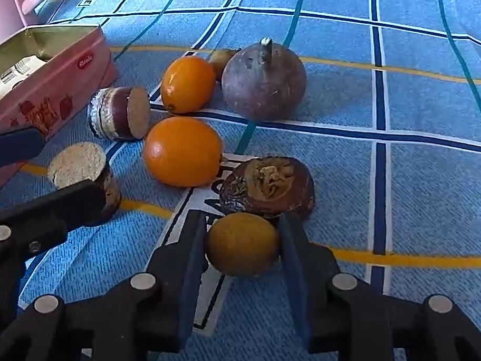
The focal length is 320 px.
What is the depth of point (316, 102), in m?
0.207
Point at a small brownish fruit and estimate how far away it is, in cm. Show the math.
Pixel: (242, 245)
Edges: (242, 212), (242, 276)
Size in the image = 276 - 212 = 64 px
True size ≈ 2.3 cm
Distance = focal length · true size / size in the image = 320 · 2.3 / 64 = 11.5 cm
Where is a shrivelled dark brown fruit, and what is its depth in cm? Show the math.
Pixel: (266, 187)
Edges: (221, 187), (314, 187)
Size in the image = 314 - 221 = 93 px
True size ≈ 4.1 cm
Distance = focal length · true size / size in the image = 320 · 4.1 / 93 = 14.1 cm
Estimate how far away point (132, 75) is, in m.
0.258
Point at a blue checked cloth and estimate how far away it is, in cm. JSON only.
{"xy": [460, 178], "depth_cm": 14.2}
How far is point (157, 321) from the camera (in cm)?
6.7
